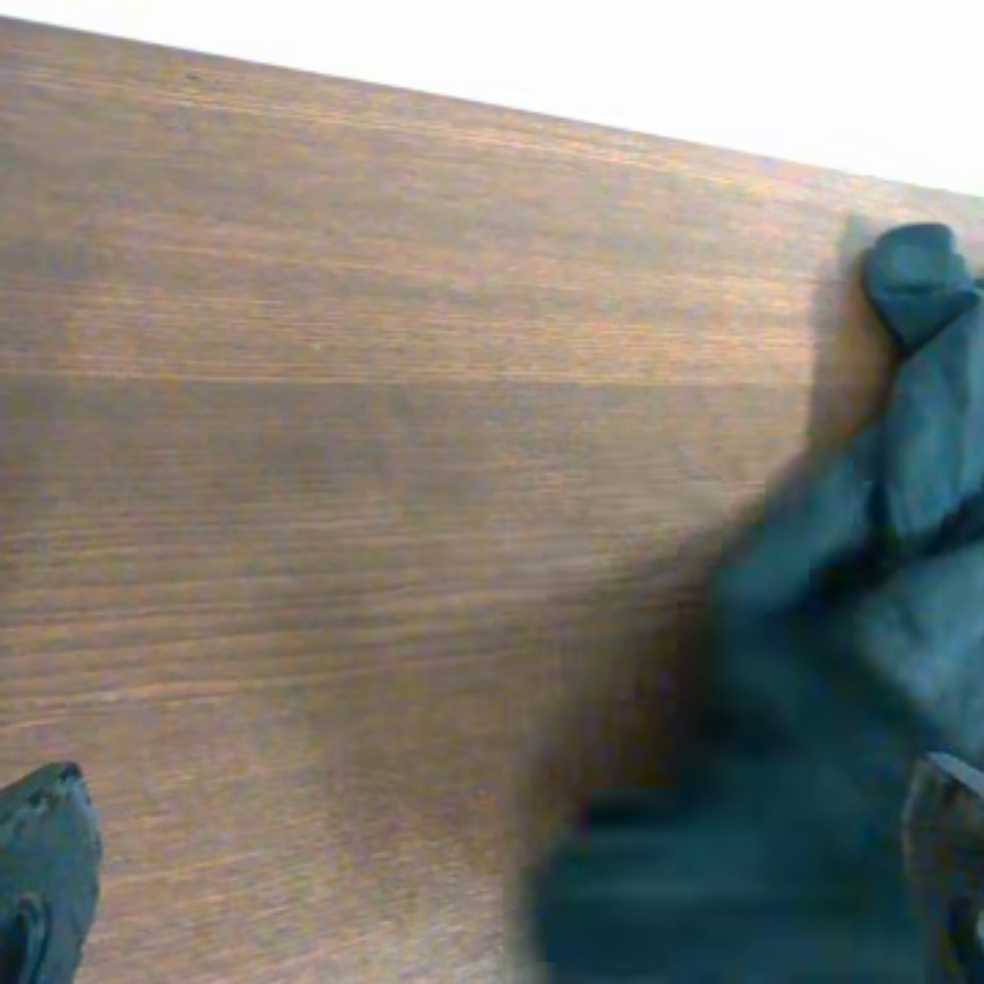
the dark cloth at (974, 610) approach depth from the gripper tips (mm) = 251
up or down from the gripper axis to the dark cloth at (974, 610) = down
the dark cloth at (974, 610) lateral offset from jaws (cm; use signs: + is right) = +20.3
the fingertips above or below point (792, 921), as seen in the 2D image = above
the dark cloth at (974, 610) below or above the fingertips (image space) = above
